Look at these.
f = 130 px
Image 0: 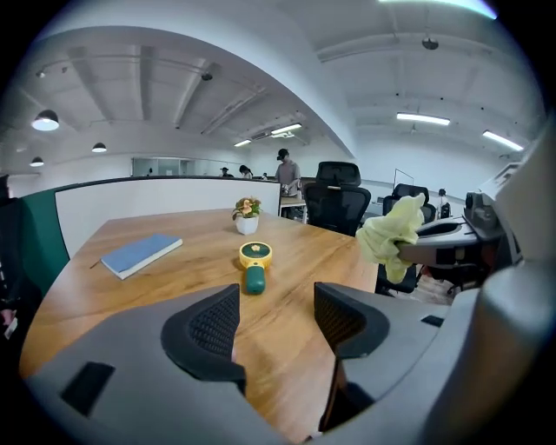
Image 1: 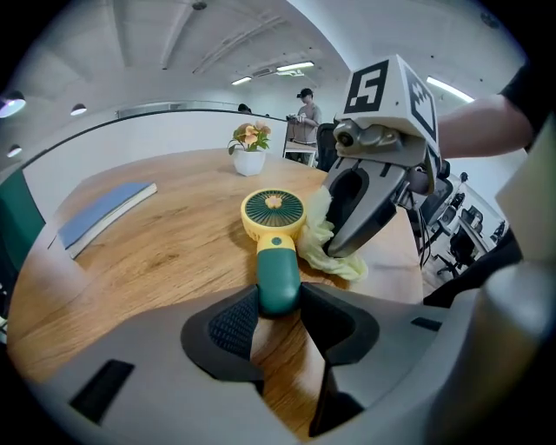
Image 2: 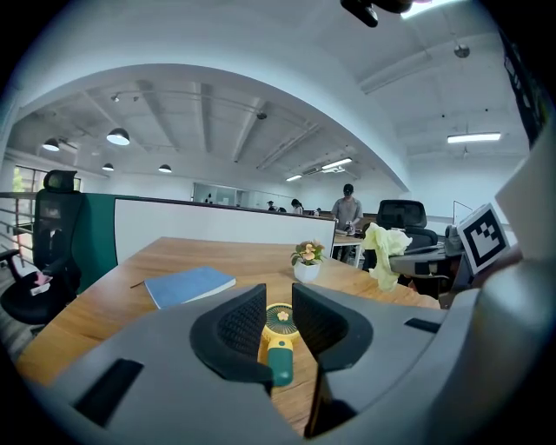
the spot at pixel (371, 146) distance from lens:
171 cm.
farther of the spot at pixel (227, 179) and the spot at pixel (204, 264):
The spot at pixel (227, 179).
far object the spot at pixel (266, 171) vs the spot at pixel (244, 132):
The spot at pixel (266, 171).
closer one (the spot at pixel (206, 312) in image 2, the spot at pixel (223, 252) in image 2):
The spot at pixel (206, 312) in image 2.
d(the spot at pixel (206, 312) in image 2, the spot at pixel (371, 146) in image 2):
261 cm.
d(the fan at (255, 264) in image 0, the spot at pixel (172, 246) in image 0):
27 cm.
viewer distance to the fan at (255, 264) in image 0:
28 cm.
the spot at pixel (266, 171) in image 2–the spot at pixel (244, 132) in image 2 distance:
199 cm.
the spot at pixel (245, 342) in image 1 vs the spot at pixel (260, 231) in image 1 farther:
The spot at pixel (260, 231) in image 1.
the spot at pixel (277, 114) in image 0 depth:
370 cm.
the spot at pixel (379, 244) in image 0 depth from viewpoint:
14 cm.
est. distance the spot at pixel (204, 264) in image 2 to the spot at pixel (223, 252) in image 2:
17 cm.
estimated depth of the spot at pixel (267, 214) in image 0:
91 cm.
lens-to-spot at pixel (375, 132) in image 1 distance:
9 cm.
